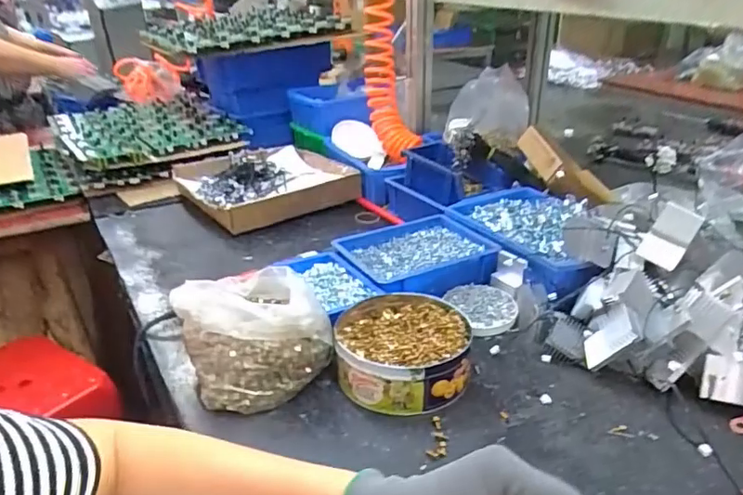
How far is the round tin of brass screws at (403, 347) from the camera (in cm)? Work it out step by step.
Opposite edges: (335, 352), (470, 352)
Real span ≈ 15.2 cm
Apparent span = 470 - 335 = 135 px
Focal length ≈ 550 px
Depth = focal length * real span / apparent span = 550 * 15.2 / 135 = 61.9 cm
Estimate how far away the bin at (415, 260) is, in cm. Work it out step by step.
Opposite edges: (332, 244), (498, 250)
Real span ≈ 23.7 cm
Apparent span = sqrt((498 - 332)^2 + (250 - 244)^2) = 166 px
Depth = focal length * real span / apparent span = 550 * 23.7 / 166 = 78.5 cm
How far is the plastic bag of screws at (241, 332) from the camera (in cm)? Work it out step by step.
Opposite edges: (182, 340), (332, 340)
Real span ≈ 16.5 cm
Apparent span = 332 - 182 = 150 px
Depth = focal length * real span / apparent span = 550 * 16.5 / 150 = 60.5 cm
